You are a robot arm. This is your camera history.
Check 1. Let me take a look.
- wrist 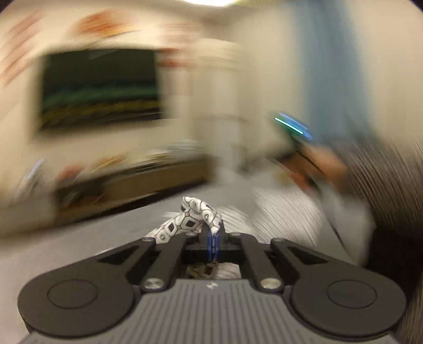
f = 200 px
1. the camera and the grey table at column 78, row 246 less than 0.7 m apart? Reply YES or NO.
YES
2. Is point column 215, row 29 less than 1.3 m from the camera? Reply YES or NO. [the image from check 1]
NO
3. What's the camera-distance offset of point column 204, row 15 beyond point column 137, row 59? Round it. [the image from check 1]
0.5 m
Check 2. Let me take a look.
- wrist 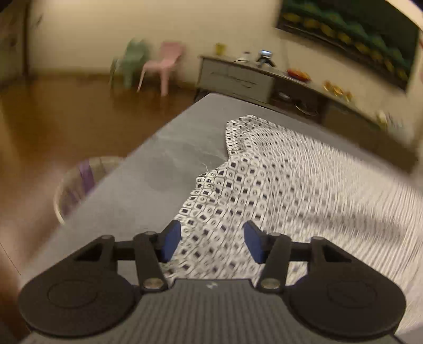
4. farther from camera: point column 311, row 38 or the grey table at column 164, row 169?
point column 311, row 38
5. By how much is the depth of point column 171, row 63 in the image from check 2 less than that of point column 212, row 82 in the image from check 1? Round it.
0.3 m
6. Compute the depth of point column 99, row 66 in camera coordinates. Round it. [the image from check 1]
1.3 m
